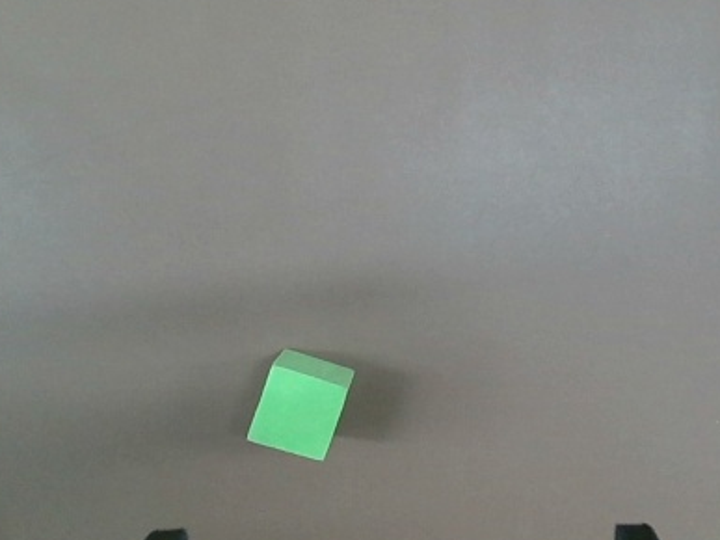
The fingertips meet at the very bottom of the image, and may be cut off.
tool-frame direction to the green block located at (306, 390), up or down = down
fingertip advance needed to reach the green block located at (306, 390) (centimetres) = 36.4
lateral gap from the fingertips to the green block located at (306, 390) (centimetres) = left: 9.4
